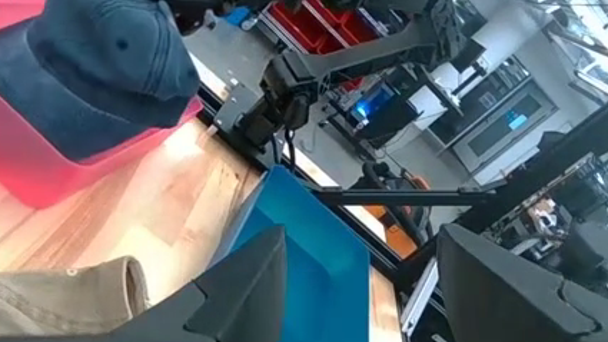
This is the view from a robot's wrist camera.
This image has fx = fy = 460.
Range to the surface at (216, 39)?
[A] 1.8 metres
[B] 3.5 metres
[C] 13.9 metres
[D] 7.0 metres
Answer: [B]
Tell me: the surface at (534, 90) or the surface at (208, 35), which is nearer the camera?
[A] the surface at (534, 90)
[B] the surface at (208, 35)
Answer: [B]
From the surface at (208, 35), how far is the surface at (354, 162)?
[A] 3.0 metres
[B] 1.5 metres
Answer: [B]
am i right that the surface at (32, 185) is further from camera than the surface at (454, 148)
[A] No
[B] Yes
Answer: [A]
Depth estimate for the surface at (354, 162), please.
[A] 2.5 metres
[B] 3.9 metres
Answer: [B]
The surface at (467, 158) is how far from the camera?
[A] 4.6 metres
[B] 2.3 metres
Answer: [A]
